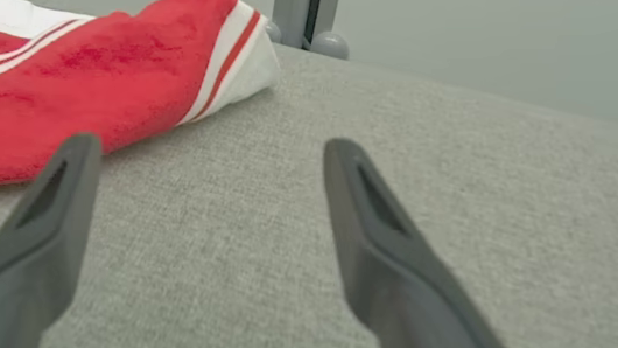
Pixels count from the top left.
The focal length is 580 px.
Along the viewing direction, how far away is pixel (219,239), in m? Answer in JSON. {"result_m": 0.172}
From the camera, how far is pixel (357,347), in m? Answer in JSON. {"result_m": 0.155}
Pixel (203,289) vs pixel (75,77): is the first one nearer the camera? Answer in JSON. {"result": true}
Give the depth of pixel (198,238) relative to the camera. Report lengths in m. Answer in JSON. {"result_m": 0.171}
